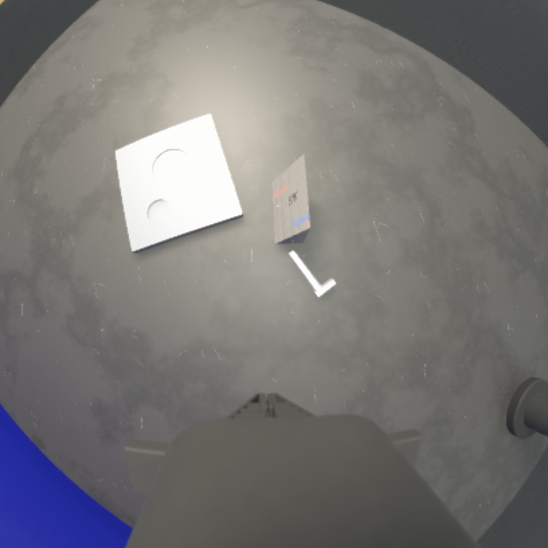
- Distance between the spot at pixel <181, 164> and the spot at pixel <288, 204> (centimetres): 14 centimeters
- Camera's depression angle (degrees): 84°
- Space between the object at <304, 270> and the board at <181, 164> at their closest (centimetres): 7 centimeters
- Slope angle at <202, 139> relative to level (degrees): 0°
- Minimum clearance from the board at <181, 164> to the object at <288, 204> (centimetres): 3 centimeters
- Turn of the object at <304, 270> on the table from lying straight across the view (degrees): 54°
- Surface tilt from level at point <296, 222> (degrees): 65°
